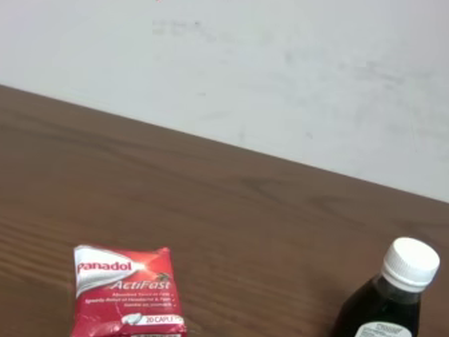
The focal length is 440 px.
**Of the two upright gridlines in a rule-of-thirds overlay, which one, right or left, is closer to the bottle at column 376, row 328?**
right

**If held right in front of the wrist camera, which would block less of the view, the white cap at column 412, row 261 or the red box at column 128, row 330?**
the white cap

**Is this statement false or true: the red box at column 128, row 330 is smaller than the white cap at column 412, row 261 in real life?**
false

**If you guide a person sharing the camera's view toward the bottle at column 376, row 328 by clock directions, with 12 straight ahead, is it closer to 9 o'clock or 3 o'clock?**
3 o'clock

